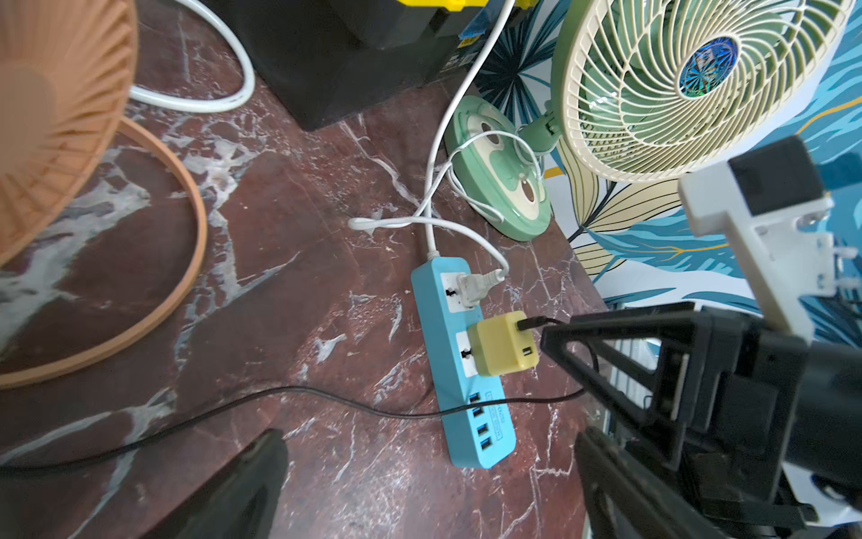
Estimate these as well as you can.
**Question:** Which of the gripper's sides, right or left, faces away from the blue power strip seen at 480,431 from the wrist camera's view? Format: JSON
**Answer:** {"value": "left"}

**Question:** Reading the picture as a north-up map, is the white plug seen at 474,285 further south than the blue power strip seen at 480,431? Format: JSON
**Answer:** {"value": "no"}

